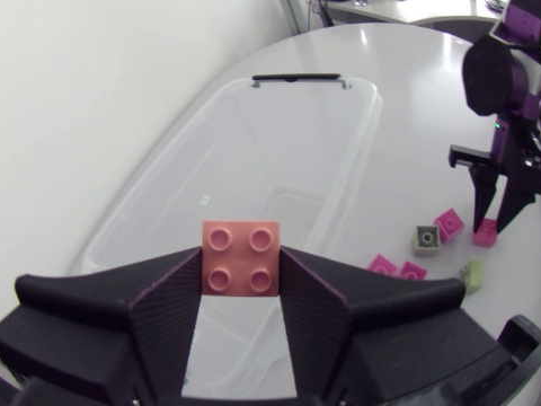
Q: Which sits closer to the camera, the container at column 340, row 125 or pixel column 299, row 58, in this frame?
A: the container at column 340, row 125
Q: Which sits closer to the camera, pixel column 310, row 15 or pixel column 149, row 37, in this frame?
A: pixel column 149, row 37
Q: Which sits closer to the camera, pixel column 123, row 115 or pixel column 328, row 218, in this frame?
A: pixel column 328, row 218
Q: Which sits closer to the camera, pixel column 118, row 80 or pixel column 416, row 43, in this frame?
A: pixel column 118, row 80
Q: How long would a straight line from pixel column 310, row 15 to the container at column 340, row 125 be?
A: approximately 1254 mm
